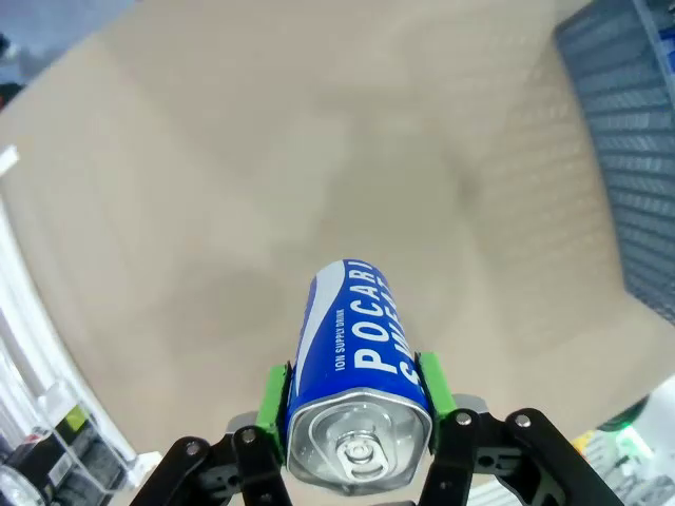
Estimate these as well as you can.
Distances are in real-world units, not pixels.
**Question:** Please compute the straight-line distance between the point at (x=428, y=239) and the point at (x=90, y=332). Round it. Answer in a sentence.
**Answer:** distance from the point at (x=428, y=239) to the point at (x=90, y=332) is roughly 33 cm

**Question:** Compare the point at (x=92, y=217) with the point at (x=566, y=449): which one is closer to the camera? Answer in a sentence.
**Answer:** Measured from the camera, the closer of the point at (x=92, y=217) and the point at (x=566, y=449) is the point at (x=566, y=449).

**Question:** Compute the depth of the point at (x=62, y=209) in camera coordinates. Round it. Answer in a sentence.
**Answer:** Measured from the camera, the point at (x=62, y=209) is 29 cm away.

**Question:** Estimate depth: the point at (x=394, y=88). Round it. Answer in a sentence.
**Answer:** The point at (x=394, y=88) has a depth from the camera of 27 cm.

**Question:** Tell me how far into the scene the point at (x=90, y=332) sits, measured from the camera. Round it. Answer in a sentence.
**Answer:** The z-distance from the camera to the point at (x=90, y=332) is 32 cm.

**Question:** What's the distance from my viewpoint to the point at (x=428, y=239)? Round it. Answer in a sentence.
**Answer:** As far as I can tell, the point at (x=428, y=239) is 30 cm from the camera.

